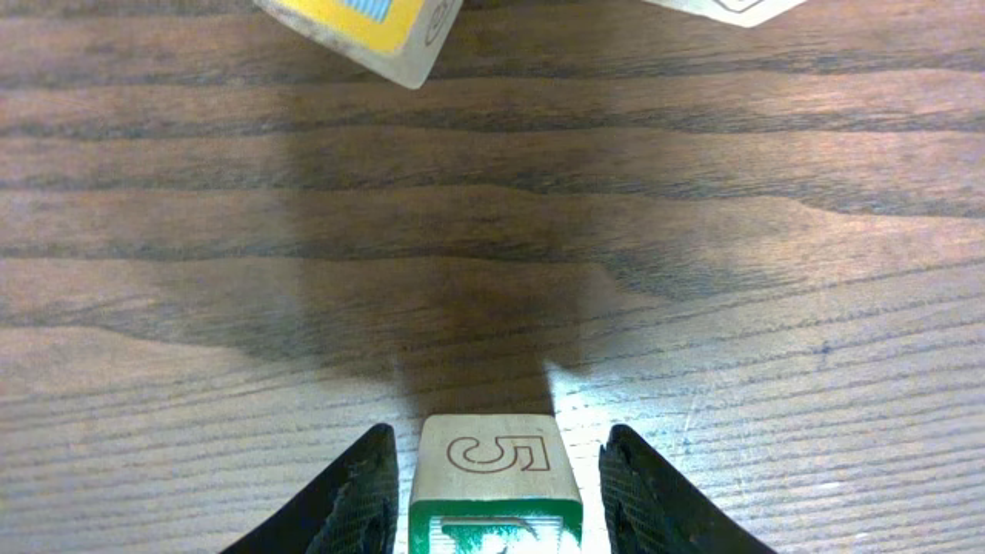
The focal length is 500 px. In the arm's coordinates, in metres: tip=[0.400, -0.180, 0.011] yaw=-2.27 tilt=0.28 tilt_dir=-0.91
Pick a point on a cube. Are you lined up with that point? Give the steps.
Cube: pixel (494, 493)
Going straight down, the gripper lands at: (491, 454)
Gap right in the picture ≈ 0.001 m
Gap up in the picture ≈ -0.001 m
Picture right, in the arm's axes = (cos(yaw), sin(yaw)) = (cos(-2.27), sin(-2.27)) = (-0.644, -0.765)
Picture up, in the arm's axes = (-sin(yaw), cos(yaw)) = (0.765, -0.644)
Move = gap right × picture right + gap up × picture up = 0.001 × (-0.644, -0.765) + (-0.001) × (0.765, -0.644) = (-0.001, 0.000) m
Goal = tip + move = (0.400, -0.180) + (-0.001, 0.000) = (0.399, -0.180) m
Length of the move = √((-0.001)² + 0.000²) = 0.001 m
Lined up (within 0.02 m)? 0.001 < 0.02, so yes
